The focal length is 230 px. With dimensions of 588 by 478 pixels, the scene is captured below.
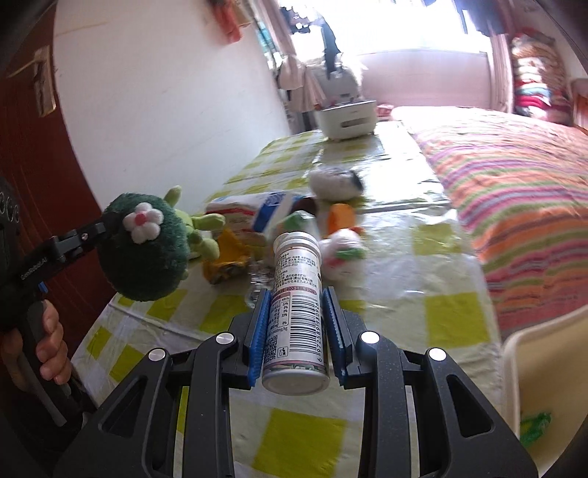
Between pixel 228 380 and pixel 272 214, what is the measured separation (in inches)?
9.17

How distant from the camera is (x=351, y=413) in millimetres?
120

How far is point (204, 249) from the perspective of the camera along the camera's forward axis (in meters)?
0.211

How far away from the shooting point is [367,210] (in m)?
0.320

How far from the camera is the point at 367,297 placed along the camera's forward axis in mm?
200

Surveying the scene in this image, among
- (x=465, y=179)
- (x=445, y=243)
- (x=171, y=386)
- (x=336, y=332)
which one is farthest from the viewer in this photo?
(x=465, y=179)

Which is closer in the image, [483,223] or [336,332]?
[336,332]

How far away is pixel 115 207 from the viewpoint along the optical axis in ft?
0.462

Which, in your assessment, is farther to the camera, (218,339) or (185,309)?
(185,309)

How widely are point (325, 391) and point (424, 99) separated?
2.864m

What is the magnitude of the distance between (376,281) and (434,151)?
494 millimetres

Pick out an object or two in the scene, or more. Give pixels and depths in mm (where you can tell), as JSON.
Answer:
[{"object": "white tablet tube", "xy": [296, 301], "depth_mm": 102}, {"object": "table", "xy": [452, 323], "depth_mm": 146}, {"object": "cream bin", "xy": [548, 371]}, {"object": "yellow wrapper", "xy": [228, 261], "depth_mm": 256}, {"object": "white fluffy toy", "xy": [336, 182], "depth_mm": 333}]

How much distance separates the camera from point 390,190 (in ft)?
1.149

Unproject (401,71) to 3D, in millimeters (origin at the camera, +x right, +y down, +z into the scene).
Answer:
(1177, -1892, 1787)

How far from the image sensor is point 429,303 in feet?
0.561

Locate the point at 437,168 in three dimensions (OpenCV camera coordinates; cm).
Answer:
(33.0, -17.0, 43.3)

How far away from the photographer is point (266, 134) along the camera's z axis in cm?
128.6

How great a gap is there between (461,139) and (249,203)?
62.4 cm
